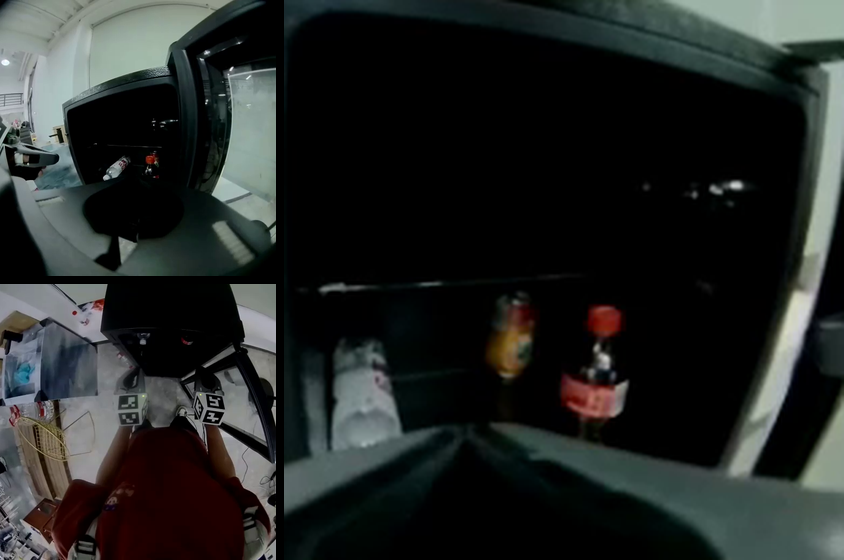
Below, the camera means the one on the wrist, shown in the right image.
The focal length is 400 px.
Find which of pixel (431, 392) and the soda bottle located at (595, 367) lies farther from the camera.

pixel (431, 392)

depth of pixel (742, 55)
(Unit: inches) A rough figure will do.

around 9in

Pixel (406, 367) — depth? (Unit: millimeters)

around 500mm

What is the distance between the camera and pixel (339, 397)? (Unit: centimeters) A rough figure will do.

around 34cm

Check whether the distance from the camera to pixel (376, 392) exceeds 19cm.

yes

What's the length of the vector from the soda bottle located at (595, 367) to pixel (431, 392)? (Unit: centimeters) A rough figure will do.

around 26cm

